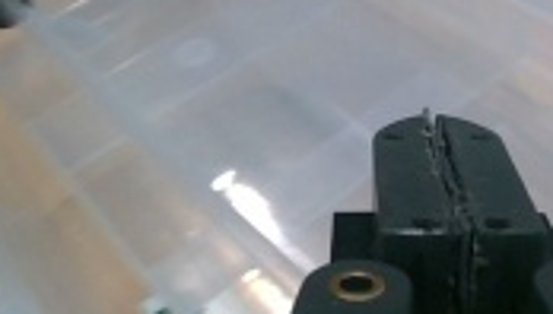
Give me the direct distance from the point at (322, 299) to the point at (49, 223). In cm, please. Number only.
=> 35.3
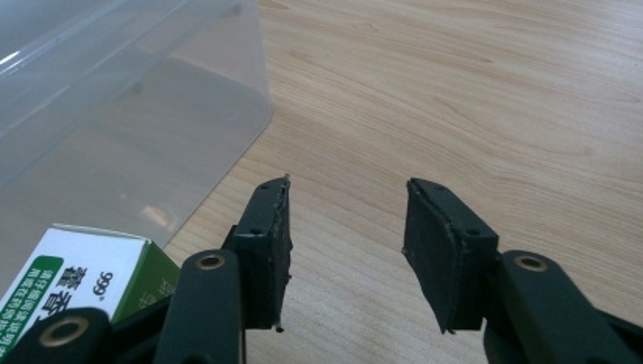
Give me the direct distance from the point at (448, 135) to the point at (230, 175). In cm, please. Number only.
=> 13.9
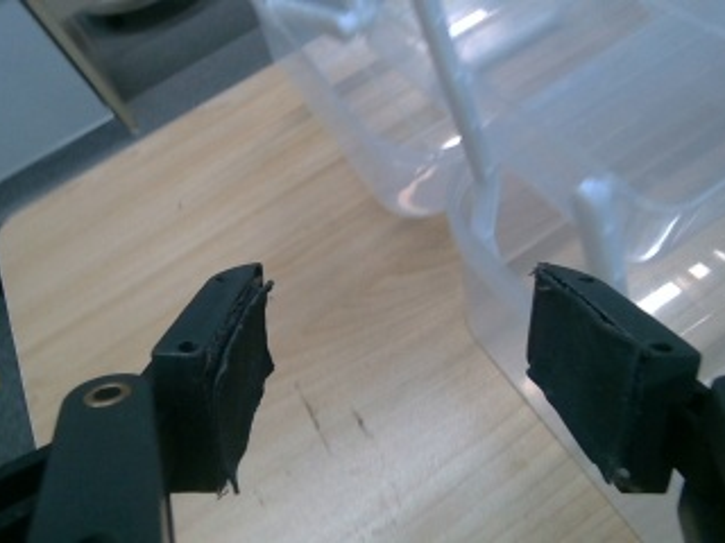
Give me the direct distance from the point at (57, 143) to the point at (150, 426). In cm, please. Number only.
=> 149.0
